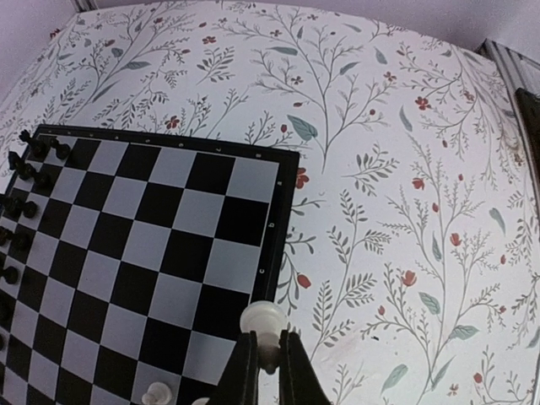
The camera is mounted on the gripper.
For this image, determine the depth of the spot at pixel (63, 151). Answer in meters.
0.216 m

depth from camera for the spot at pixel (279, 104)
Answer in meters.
0.255 m

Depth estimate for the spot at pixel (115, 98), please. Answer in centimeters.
26.7 cm

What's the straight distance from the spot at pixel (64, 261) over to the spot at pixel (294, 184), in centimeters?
18.8 cm

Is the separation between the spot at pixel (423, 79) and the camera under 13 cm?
no

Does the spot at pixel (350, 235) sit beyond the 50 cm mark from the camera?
no

